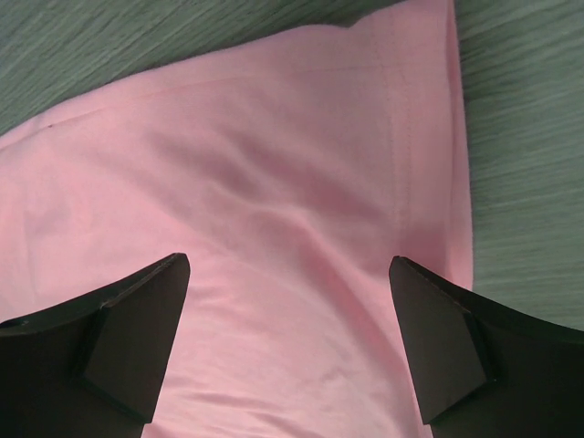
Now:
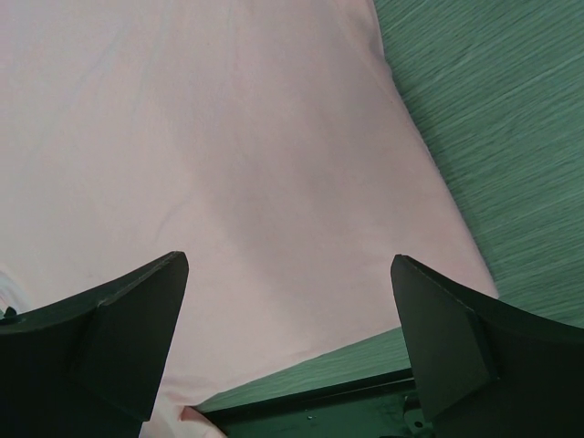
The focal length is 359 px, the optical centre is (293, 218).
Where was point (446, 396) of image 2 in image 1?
on the gripper
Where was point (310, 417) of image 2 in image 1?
out of view
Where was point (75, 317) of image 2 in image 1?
on the gripper
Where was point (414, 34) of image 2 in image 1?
[522, 224]
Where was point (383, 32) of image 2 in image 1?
[478, 208]
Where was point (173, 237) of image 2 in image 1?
hidden
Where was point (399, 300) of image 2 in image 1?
on the gripper
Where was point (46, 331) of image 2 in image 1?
on the gripper
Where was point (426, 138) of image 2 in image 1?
hidden
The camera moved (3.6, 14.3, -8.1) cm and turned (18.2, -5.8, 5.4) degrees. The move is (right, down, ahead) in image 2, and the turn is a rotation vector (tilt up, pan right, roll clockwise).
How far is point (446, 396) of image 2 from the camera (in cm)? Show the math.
Match in image 1: it moves with the camera, so can't triangulate
Depth by eye ~ 9.6 cm
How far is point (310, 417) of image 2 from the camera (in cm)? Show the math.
Match in image 1: out of view, so can't triangulate
Depth by eye ~ 33.9 cm
